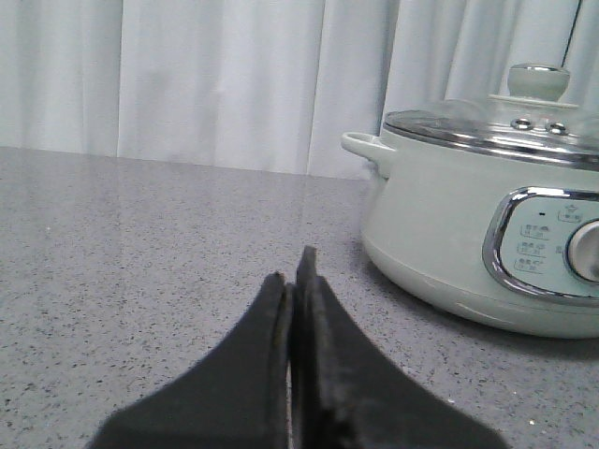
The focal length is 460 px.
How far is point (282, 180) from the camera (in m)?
0.741
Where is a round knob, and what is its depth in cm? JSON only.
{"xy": [538, 83], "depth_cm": 36.9}
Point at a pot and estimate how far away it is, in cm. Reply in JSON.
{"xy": [468, 235], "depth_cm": 31.3}
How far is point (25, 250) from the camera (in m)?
0.394
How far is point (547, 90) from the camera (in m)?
0.370
